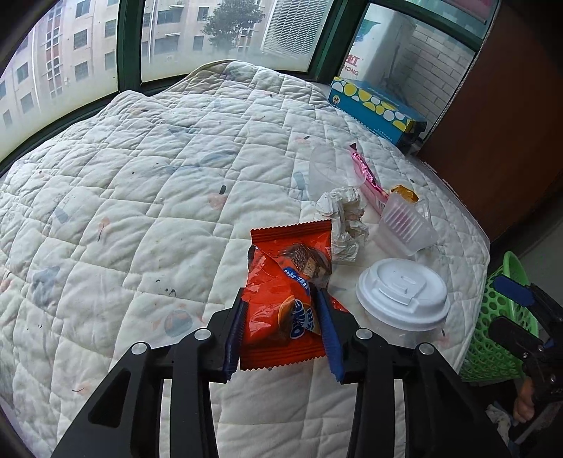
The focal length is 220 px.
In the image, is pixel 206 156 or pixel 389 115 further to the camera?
pixel 389 115

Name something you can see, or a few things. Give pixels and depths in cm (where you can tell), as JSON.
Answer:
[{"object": "clear cup", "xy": [327, 169]}, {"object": "orange snack wrapper", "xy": [285, 278], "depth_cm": 11.2}]

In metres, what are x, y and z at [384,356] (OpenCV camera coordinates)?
(0.037, 0.042, 0.063)

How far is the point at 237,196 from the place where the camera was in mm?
223

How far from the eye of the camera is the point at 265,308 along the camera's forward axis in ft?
0.324

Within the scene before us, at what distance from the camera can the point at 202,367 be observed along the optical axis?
0.063 m

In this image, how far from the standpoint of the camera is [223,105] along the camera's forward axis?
1.112 ft

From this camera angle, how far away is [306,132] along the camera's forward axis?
33.6 centimetres

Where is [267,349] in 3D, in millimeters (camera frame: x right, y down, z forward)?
(-7, 54, 97)

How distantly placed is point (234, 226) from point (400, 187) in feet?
0.807

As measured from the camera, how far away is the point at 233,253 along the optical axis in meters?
0.187

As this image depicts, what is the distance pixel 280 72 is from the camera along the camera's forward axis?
0.547 meters

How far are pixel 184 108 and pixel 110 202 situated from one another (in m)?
0.238

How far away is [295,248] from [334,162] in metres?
0.215

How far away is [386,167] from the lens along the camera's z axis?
0.339 metres

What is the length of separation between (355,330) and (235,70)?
21.91 inches

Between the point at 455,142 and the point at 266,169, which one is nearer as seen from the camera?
the point at 266,169

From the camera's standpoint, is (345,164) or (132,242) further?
(345,164)
